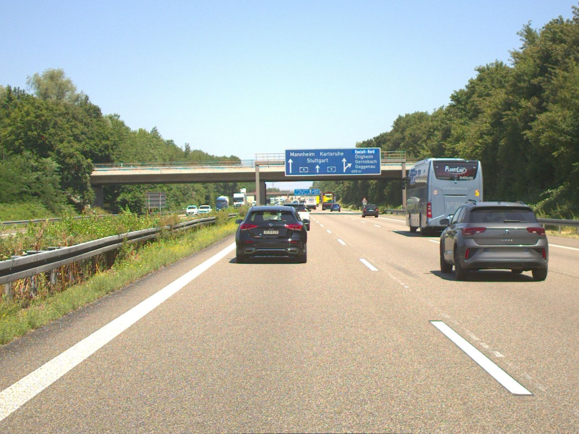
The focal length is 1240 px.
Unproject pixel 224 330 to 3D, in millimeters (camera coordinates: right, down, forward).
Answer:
(-784, 1351, 14916)

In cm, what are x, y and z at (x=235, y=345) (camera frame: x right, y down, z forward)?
(-58, 136, 1329)

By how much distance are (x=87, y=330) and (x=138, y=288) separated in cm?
711

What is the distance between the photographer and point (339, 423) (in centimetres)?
859

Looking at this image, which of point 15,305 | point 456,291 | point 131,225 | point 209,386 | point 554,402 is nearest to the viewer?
point 554,402

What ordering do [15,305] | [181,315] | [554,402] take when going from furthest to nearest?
[181,315] > [15,305] > [554,402]

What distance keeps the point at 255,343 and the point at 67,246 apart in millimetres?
9437

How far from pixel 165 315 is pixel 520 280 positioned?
33.4 feet

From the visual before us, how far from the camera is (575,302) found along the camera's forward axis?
19.3 meters

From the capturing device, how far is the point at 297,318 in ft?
53.3

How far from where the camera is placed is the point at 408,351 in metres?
12.8

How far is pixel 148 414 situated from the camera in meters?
8.91

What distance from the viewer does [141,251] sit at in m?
30.3

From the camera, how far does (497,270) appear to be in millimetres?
22395

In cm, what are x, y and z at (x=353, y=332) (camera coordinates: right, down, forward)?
(75, 135, 1456)

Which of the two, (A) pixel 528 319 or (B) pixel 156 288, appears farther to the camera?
(B) pixel 156 288

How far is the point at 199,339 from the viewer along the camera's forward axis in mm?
13806

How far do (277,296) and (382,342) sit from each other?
6.72 metres

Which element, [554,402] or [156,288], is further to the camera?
[156,288]

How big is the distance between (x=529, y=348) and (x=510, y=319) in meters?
3.23

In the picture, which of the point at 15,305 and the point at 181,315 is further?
the point at 181,315

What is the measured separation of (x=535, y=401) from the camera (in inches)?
379

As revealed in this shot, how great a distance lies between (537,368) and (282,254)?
17.4 m
